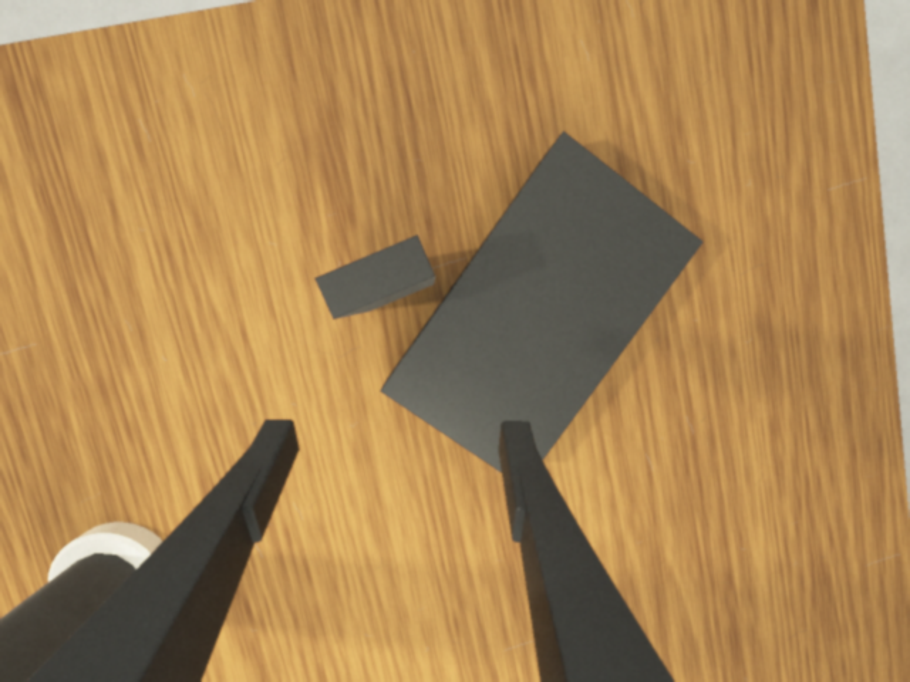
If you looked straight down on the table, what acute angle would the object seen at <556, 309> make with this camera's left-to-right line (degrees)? 55°
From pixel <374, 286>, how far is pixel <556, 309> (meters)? 0.15 m
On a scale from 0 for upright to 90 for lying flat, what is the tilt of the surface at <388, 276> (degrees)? 90°
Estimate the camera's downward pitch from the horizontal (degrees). 83°
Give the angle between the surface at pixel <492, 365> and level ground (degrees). 0°
